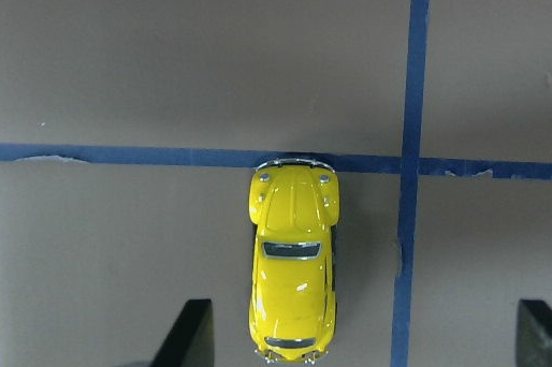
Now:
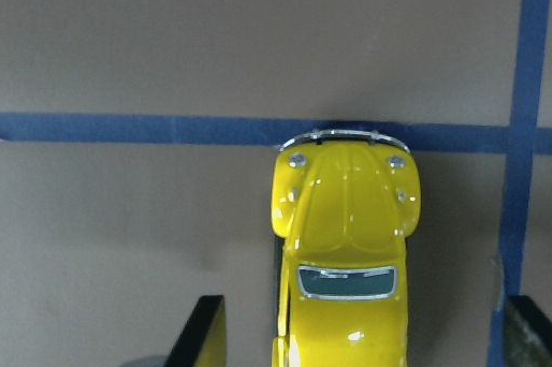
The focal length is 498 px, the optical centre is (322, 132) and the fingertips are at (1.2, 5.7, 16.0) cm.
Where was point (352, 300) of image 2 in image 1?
[293, 260]
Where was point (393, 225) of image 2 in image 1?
[320, 217]
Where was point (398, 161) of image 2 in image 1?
[325, 178]
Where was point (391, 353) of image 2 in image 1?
[316, 292]
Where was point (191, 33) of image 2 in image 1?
[202, 98]
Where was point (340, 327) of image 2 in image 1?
[286, 276]
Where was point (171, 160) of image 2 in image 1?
[189, 176]
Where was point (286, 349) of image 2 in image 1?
[255, 291]
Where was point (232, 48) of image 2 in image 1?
[226, 107]
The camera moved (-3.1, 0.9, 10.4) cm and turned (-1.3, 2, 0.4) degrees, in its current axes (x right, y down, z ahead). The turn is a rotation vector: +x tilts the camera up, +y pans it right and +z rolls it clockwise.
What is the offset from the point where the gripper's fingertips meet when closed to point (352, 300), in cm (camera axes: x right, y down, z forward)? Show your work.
In image 1: (293, 260)
Lens distortion: small
Corrected for the turn = (293, 260) rotated by (1.3, -2, -0.4) degrees = (277, 249)
Disparity in x = 277 - 352 = -75 px
Pixels from centre = 277 - 322 = -45 px
Depth = (focal length * move right - pixels from centre * move ahead) / disparity = (498 * (-3.1) - (-45) * 10.4) / (-75) = (-1543.8 - (-468)) / (-75) = -1075.8 / (-75) = 14.3 cm
Right of the camera = (x - centre x) * depth / focal length = (352 - 322) * 14.3 / 498 = 0.9 cm
Down from the camera = (y - centre y) * depth / focal length = (300 - 132) * 14.3 / 498 = 4.8 cm
From the fingertips = (right, down, depth) - fingertips = (0.9, 4.8, 14.3) - (1.2, 5.7, 16.0) = (-0.3, -0.9, -1.7) cm
Would closing now pinch that exact spot? maybe
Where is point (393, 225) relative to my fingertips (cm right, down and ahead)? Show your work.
In image 1: (320, 217)
Lens distortion: small
Corrected for the turn = (320, 217) rotated by (1.3, -2, -0.4) degrees = (303, 206)
Disparity in x = 303 - 393 = -90 px
Pixels from centre = 303 - 322 = -19 px
Depth = (focal length * move right - pixels from centre * move ahead) / disparity = (498 * (-3.1) - (-19) * 10.4) / (-90) = (-1543.8 - (-197.6)) / (-90) = -1346.2 / (-90) = 15.0 cm
Right of the camera = (x - centre x) * depth / focal length = (393 - 322) * 15.0 / 498 = 2.1 cm
Down from the camera = (y - centre y) * depth / focal length = (225 - 132) * 15.0 / 498 = 2.8 cm
From the fingertips = (right, down, depth) - fingertips = (2.1, 2.8, 15.0) - (1.2, 5.7, 16.0) = (0.9, -2.9, -1.0) cm
Would closing now pinch that exact spot? no
